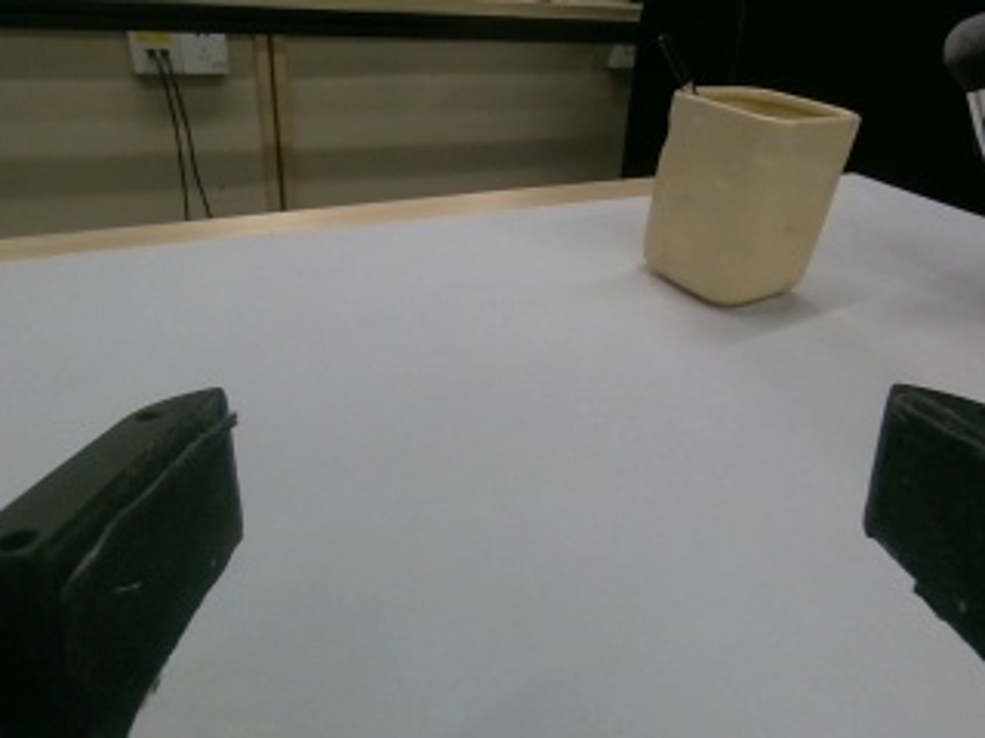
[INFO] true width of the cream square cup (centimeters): 9
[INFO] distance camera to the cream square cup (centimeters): 34
